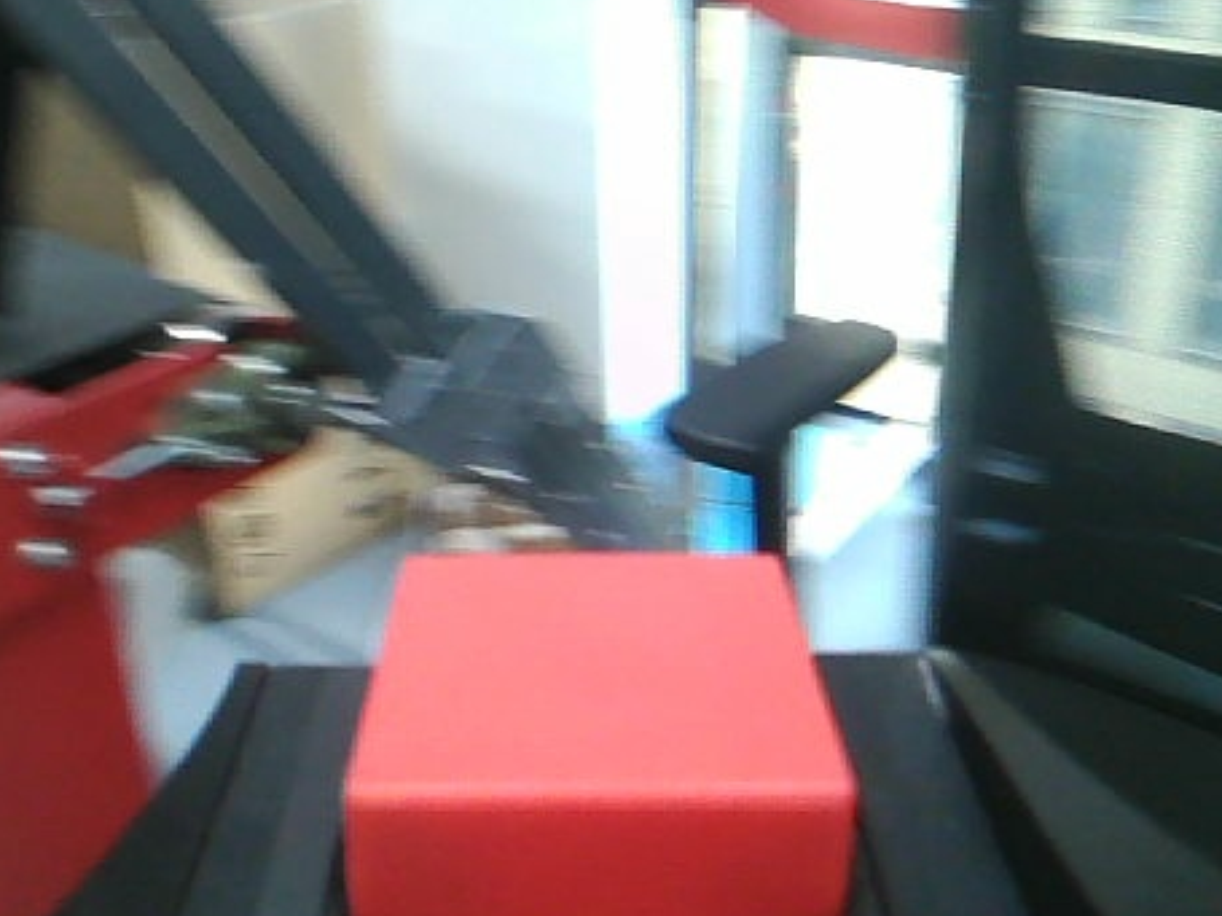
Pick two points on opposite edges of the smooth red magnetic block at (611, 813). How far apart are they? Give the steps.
Real size ~ 3.3 cm
Edge pixels: (347, 813), (855, 813)
Apparent size = 855 - 347 = 508 px
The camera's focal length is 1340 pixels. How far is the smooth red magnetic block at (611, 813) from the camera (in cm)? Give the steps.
Depth = focal length * real size / apparent size = 1340 * 3.3 / 508 = 8.7 cm
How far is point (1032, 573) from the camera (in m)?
1.06
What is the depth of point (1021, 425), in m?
1.00
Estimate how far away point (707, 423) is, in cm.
89.9
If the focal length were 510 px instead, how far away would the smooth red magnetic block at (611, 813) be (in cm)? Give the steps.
Depth = focal length * real size / apparent size = 510 * 3.3 / 508 = 3.3 cm
